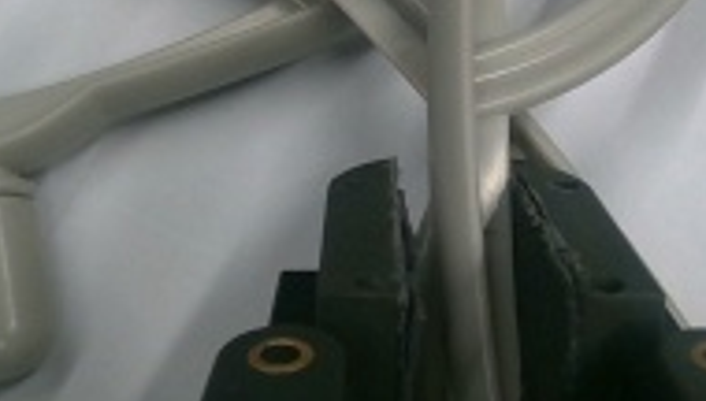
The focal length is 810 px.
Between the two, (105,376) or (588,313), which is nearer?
(588,313)

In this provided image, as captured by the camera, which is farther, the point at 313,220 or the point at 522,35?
the point at 313,220

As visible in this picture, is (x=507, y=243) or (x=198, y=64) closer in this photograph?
(x=507, y=243)

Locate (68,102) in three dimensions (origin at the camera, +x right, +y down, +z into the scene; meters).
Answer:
(-0.045, -0.016, 0.130)

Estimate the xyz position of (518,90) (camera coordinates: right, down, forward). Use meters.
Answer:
(0.019, -0.012, 0.090)

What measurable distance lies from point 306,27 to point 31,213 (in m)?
0.052

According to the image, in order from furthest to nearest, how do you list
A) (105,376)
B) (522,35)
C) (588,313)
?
(105,376)
(522,35)
(588,313)

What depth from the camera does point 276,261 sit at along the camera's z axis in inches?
5.00

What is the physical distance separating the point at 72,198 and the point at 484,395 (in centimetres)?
7.8

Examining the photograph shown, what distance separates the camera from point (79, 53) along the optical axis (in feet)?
0.452

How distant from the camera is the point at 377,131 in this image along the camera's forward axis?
13.3 cm

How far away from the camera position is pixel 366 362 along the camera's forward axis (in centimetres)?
7.3

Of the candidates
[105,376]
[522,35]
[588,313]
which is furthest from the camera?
[105,376]

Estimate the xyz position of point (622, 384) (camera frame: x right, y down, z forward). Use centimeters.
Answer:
(2.4, 1.7, 7.2)

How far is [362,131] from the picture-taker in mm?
133

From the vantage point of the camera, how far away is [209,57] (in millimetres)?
130

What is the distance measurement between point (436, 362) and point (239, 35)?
0.069 meters

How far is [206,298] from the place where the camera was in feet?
0.412

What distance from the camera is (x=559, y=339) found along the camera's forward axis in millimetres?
74

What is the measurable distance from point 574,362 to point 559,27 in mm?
39

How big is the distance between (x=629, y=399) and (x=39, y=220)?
0.096 meters

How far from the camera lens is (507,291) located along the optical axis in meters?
0.087
